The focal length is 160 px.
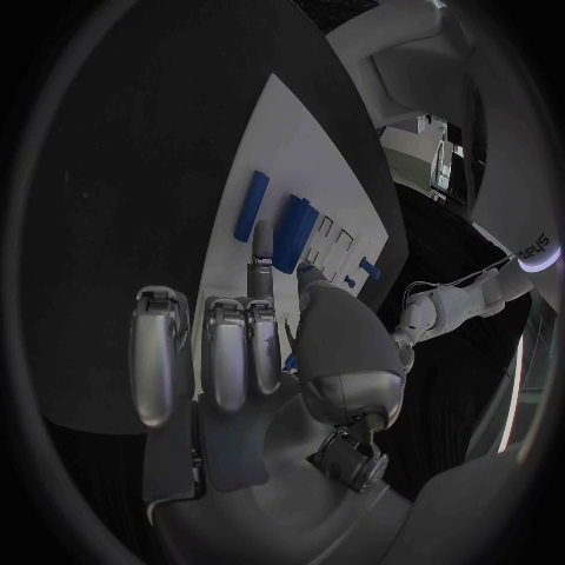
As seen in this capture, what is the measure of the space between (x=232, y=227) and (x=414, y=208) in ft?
5.295

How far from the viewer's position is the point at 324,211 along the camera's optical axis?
188 mm

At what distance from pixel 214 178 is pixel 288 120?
0.079 metres

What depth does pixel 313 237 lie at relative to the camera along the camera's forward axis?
0.621ft

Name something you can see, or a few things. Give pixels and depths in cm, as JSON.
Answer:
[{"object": "thick cylinder", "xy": [296, 220], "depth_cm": 14.1}]

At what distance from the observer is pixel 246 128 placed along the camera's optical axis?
0.103 metres

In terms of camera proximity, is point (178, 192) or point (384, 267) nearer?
point (178, 192)

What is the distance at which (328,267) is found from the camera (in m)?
0.220

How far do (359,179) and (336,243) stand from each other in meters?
0.091

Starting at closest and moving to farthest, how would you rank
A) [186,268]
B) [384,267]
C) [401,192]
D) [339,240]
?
1. [186,268]
2. [339,240]
3. [384,267]
4. [401,192]

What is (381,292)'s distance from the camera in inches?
22.00

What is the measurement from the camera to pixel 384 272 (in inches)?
18.05

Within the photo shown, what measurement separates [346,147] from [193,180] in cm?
17.9

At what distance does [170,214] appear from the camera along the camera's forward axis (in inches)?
4.21

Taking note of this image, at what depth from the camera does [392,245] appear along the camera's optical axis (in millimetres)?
400

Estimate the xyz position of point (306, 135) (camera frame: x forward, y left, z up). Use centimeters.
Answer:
(13.0, -2.8, 11.6)

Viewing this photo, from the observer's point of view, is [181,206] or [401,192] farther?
[401,192]

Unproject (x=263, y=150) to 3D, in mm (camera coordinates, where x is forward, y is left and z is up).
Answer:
(118, 13, 91)
